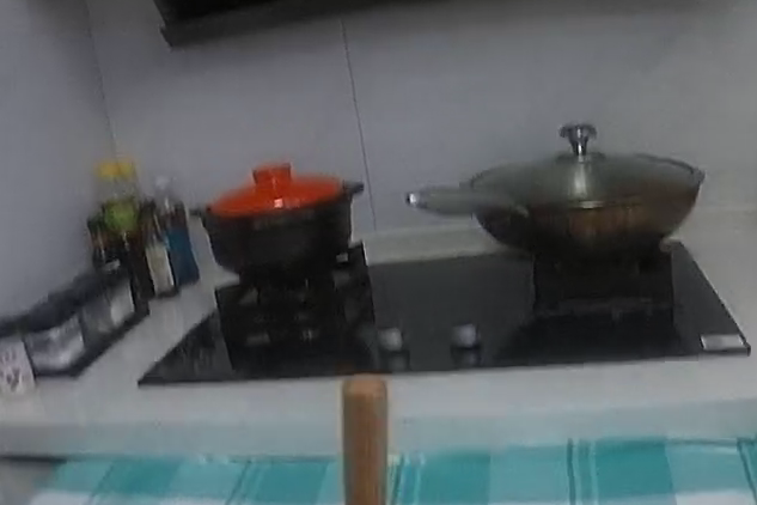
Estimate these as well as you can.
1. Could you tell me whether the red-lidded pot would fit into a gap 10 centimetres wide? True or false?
false
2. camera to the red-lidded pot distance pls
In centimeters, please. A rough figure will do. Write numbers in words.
ninety-seven centimetres
